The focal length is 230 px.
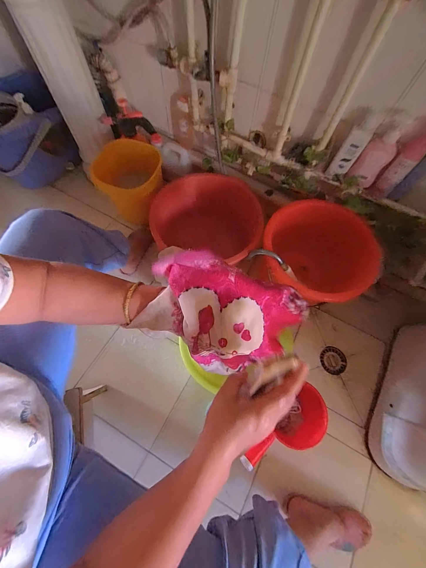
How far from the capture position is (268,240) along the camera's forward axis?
2.284ft

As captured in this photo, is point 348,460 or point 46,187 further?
point 46,187

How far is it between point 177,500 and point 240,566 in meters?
0.271

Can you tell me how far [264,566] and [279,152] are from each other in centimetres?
93.1

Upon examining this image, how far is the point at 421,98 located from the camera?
1.629 feet

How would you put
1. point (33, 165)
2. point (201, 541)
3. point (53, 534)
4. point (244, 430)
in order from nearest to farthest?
point (244, 430)
point (53, 534)
point (201, 541)
point (33, 165)

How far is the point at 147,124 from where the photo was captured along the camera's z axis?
0.827 metres

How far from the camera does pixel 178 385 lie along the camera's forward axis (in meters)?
0.735

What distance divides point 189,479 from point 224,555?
0.239 metres

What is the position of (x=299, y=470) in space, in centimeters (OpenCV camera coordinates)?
(26.0, 56.3, 68.3)

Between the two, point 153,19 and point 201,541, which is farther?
point 153,19

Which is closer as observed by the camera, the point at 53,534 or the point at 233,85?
the point at 53,534

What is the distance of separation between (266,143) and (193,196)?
0.295 metres

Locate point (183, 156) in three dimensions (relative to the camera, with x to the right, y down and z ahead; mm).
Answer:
(-112, -480, 856)

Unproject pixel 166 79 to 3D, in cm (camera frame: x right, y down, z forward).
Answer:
(-14.5, -63.4, 70.3)

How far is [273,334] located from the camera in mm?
380

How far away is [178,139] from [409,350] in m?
1.107

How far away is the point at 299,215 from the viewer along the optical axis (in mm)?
704

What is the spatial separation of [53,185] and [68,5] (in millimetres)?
577

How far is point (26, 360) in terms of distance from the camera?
0.406 meters

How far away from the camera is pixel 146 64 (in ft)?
2.451

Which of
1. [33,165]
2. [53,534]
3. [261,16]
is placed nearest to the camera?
[53,534]

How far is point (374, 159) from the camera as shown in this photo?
59.8cm
